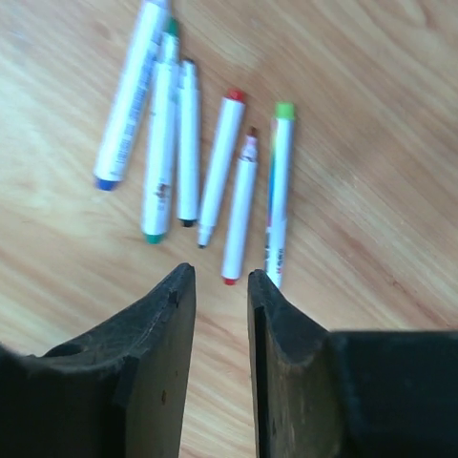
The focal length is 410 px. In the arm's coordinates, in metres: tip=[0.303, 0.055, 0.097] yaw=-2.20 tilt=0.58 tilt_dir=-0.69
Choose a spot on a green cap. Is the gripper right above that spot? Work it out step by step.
Green cap: pixel (283, 112)
Going straight down, the gripper lands at: (221, 217)
Offset right in the image ~ 0.032 m
Offset up in the image ~ 0.056 m
Image right, in the arm's axes = (cos(yaw), sin(yaw)) = (cos(-2.20), sin(-2.20)) = (-0.589, -0.808)
Image up, in the arm's axes = (-sin(yaw), cos(yaw)) = (0.808, -0.589)
Move = offset right * image right + offset up * image up = 0.032 * (-0.589, -0.808) + 0.056 * (0.808, -0.589) = (0.026, -0.059) m
Target = tip + move = (0.303, 0.055) + (0.026, -0.059) = (0.329, -0.004) m
Distance to move = sqrt(0.026**2 + (-0.059)**2) = 0.064 m
Lined up (within 0.02 m)? 0.064 >= 0.02, so no
